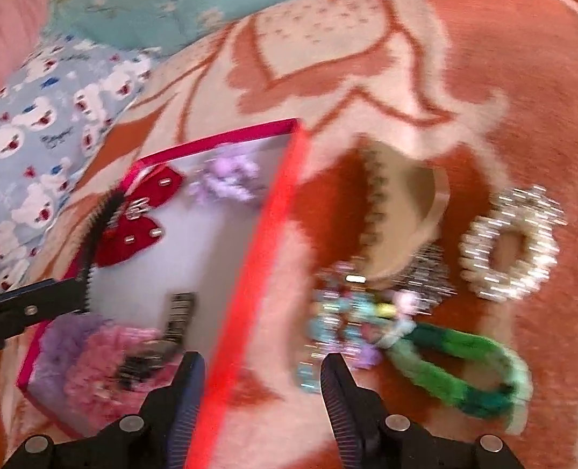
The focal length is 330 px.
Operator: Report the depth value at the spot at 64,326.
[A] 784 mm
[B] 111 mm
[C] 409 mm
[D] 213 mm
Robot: D
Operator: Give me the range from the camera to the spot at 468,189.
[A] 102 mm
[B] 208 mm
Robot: B
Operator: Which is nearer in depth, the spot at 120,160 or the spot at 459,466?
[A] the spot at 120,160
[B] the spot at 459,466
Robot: B
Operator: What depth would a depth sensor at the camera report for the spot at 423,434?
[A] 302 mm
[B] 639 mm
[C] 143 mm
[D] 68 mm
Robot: D
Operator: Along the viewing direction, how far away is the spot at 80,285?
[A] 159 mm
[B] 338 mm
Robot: A
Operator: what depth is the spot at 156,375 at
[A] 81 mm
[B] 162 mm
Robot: B
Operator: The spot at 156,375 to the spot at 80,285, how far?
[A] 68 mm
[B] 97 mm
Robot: A
